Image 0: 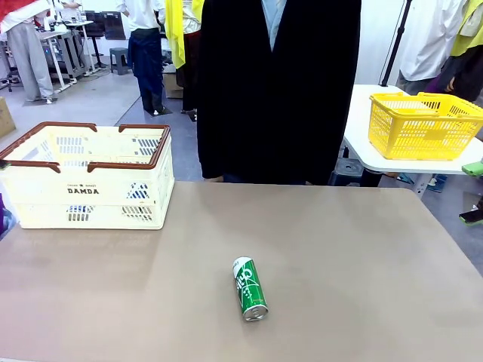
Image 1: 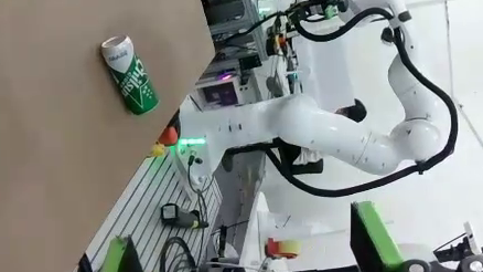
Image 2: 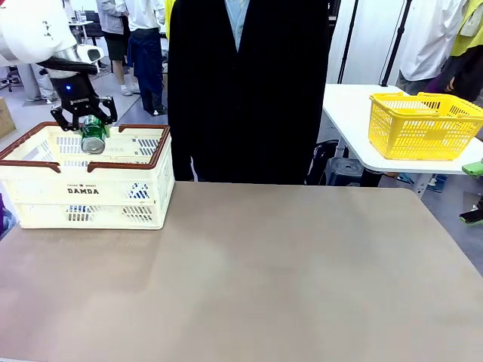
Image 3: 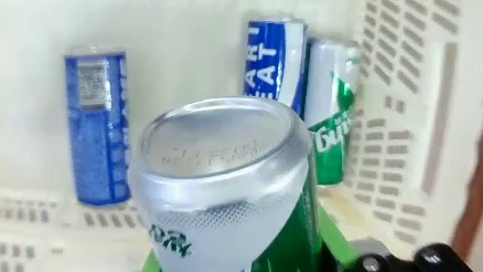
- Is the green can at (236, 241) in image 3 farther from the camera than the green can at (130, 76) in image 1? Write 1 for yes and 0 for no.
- 0
